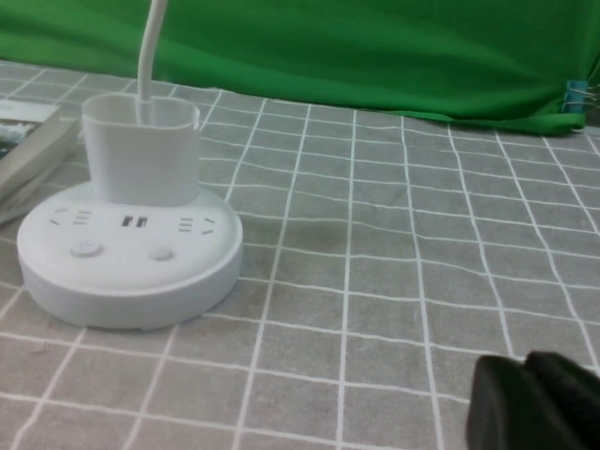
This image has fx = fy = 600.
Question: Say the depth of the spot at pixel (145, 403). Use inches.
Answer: 11.7 in

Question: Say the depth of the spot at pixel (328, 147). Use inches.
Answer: 22.5 in

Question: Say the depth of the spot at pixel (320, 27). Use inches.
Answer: 24.8 in

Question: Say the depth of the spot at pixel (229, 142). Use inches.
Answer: 21.9 in

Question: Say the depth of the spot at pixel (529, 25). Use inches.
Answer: 23.5 in

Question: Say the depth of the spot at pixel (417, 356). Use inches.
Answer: 13.7 in

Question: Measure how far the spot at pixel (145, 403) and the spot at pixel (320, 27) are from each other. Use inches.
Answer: 17.8 in

